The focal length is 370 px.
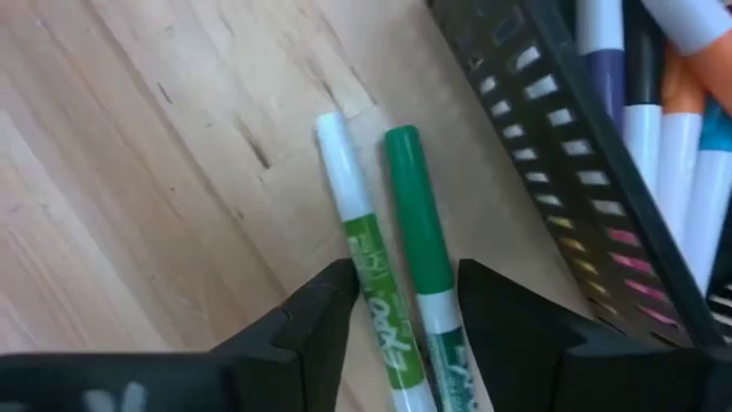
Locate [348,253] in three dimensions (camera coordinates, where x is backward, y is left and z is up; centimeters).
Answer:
(-10.4, 0.6, -1.2)

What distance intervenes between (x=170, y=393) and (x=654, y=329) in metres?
0.093

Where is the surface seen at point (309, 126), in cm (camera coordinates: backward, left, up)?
(-10.2, 1.6, 2.3)

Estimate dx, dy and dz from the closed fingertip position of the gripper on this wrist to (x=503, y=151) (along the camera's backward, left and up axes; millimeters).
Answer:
(-2, -30, 36)

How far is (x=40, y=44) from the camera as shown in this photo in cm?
9.2

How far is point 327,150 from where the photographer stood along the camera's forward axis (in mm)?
100

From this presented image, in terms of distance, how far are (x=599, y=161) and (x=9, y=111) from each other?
13.4 cm

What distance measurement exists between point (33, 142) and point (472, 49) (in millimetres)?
112

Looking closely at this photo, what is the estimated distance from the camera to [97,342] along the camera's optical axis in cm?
9.4

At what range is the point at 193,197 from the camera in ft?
0.320

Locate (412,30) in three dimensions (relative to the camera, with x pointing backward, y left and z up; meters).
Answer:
(-0.106, -0.013, 0.051)

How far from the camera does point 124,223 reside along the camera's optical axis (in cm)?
9.5

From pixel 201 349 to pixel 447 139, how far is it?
0.089 m

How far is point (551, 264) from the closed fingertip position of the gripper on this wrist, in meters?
0.046

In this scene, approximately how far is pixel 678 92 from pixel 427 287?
0.090 meters

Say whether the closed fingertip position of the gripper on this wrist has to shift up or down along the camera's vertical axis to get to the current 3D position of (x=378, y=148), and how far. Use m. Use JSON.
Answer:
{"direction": "up", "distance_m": 0.036}

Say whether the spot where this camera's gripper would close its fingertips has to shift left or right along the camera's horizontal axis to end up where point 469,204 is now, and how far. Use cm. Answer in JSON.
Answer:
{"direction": "right", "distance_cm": 1.9}

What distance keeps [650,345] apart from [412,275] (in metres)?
0.058

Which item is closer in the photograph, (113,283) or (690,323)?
(690,323)

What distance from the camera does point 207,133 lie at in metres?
0.098

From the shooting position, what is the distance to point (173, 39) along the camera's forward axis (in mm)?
97

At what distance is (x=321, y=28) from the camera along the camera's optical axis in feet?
0.336

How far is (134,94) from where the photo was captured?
95mm

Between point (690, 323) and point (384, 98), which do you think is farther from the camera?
point (384, 98)
